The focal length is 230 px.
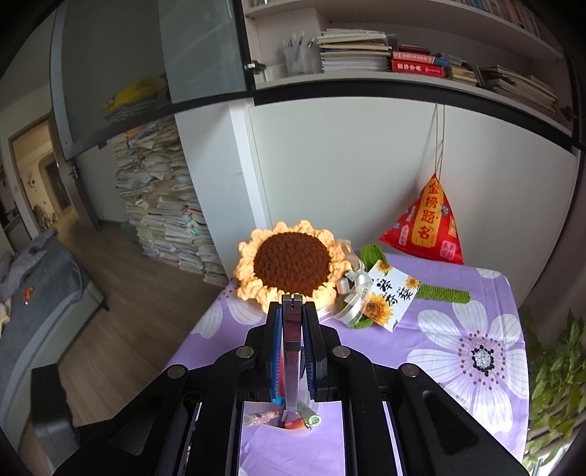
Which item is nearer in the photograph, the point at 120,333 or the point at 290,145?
the point at 290,145

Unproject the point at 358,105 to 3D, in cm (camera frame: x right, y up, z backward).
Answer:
(16.3, 35.2, -44.7)

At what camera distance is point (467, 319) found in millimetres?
282

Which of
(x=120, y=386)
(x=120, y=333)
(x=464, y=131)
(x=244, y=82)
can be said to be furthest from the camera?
(x=120, y=333)

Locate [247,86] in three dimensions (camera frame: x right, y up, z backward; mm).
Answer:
(-123, 460, -505)

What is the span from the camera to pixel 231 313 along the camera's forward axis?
1.238 feet

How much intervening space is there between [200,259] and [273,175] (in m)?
0.731

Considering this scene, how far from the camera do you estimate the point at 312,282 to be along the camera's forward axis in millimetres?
351

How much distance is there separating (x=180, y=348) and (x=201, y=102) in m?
0.492

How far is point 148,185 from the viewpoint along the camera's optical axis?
994 millimetres

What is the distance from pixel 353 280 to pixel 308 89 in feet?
1.602

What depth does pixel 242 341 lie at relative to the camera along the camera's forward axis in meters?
0.331

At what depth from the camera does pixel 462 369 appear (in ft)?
0.736

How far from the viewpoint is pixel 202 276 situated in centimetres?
123.9

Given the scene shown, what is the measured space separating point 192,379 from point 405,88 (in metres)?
0.620

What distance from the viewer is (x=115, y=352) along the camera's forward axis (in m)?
0.841

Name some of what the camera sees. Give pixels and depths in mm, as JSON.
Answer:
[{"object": "flower card", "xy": [392, 296], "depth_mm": 326}, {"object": "ruler", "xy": [292, 347], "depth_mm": 121}]

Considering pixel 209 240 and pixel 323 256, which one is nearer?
pixel 323 256
